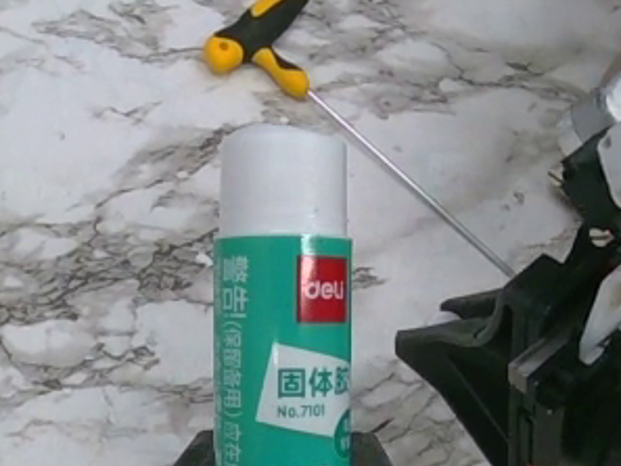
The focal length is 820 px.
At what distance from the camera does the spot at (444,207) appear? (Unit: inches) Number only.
17.9
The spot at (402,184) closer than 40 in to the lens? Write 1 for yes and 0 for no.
1
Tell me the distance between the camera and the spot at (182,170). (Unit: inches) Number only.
16.8
